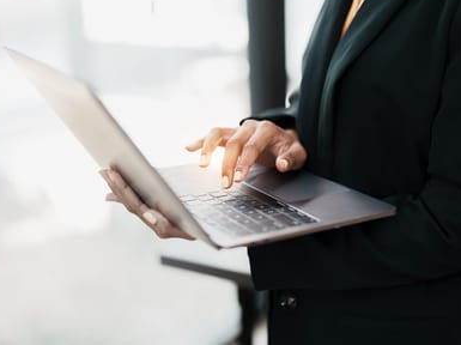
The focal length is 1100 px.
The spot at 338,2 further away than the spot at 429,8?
Yes

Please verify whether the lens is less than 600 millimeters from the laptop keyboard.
No

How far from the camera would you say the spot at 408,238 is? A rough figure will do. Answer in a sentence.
Measured from the camera, the spot at 408,238 is 967 millimeters away.

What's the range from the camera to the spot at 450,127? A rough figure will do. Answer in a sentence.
The spot at 450,127 sits 928 millimeters from the camera.

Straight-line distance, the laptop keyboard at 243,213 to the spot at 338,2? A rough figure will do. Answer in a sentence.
The segment joining the laptop keyboard at 243,213 and the spot at 338,2 has a length of 261 millimeters.

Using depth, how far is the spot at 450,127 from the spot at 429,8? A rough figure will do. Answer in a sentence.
The spot at 450,127 and the spot at 429,8 sit about 105 millimeters from each other.

